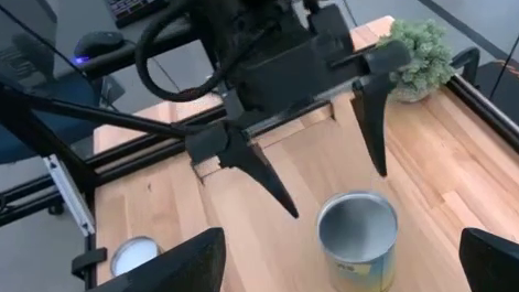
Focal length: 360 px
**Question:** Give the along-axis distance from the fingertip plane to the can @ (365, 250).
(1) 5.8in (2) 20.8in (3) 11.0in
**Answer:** (1)

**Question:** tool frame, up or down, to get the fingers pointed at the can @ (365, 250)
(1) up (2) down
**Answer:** (2)

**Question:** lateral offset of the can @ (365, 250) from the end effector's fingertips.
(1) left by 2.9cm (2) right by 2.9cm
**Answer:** (2)

